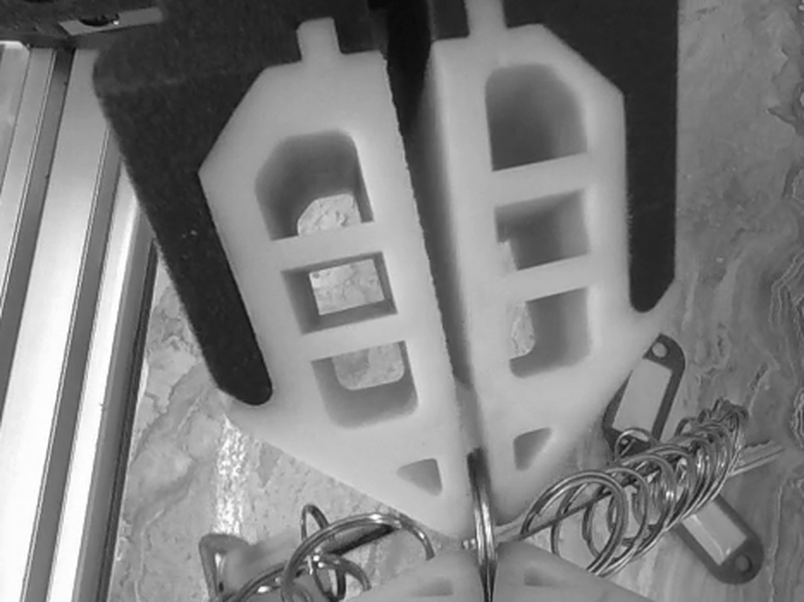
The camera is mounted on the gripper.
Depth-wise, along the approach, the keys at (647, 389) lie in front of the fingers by 6.0 inches.
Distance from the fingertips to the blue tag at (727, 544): 6.7 inches.
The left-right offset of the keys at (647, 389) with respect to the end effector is 2.5 inches right.
